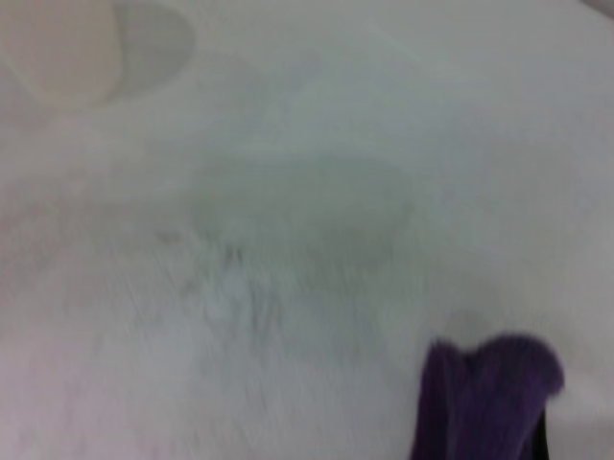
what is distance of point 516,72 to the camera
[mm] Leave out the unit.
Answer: 292
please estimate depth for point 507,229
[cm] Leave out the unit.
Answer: 24.6
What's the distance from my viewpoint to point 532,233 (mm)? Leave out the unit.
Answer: 245
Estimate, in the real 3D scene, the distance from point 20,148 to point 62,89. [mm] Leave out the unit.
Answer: 34
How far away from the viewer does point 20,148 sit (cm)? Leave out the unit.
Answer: 27.0
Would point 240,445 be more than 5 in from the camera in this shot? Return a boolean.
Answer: True
